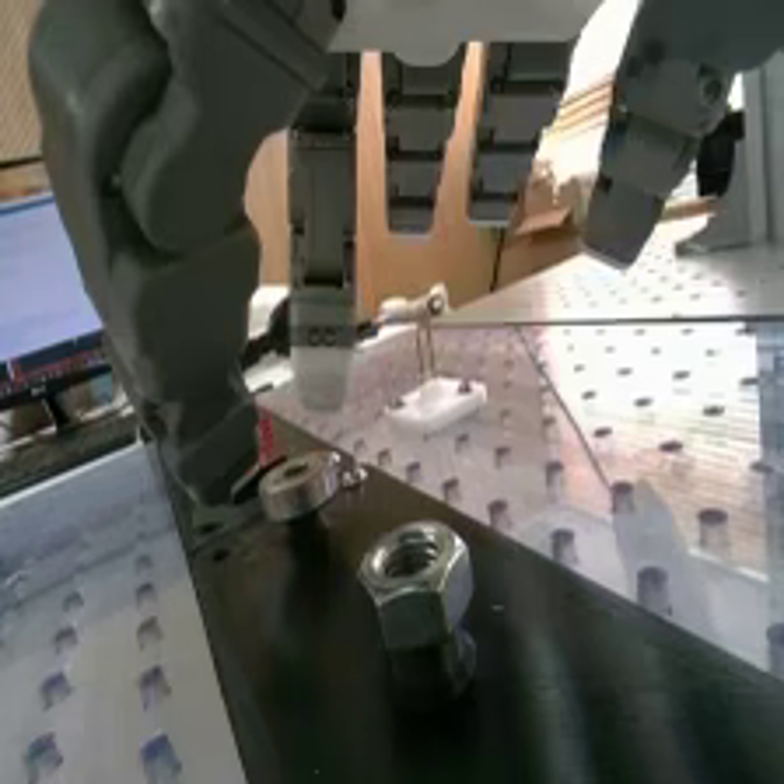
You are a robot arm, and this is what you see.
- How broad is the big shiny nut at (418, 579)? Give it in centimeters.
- 1.7cm
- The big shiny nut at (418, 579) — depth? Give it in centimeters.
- 7.9cm
